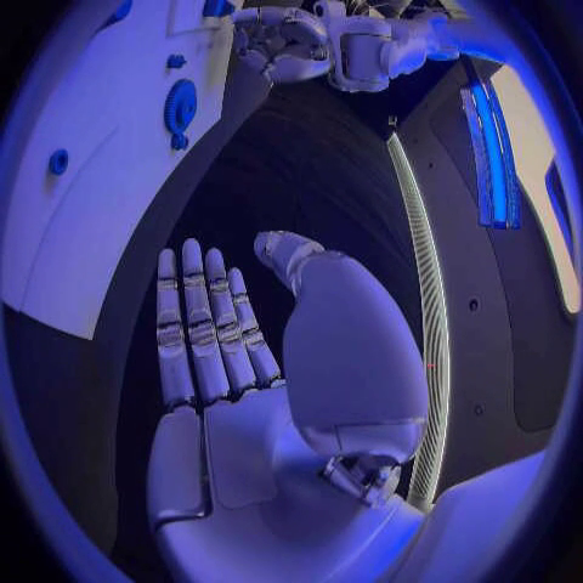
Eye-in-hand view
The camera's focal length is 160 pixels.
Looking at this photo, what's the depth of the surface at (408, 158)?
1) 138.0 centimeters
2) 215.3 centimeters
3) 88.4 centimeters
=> 1) 138.0 centimeters
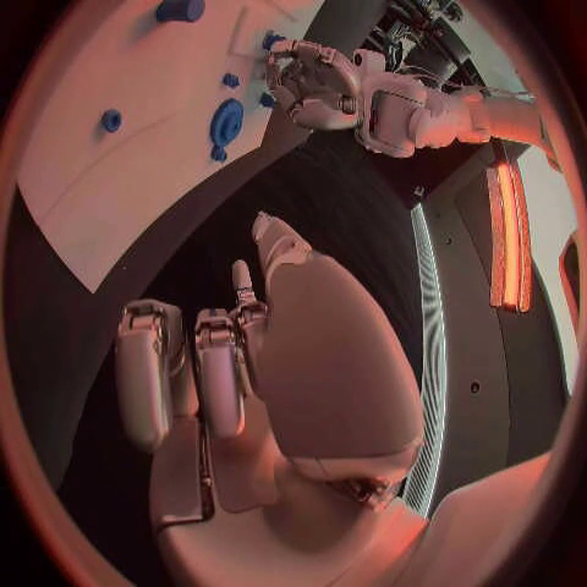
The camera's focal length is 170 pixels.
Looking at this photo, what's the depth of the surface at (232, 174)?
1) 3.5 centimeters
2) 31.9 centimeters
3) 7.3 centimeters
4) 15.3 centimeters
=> 2) 31.9 centimeters
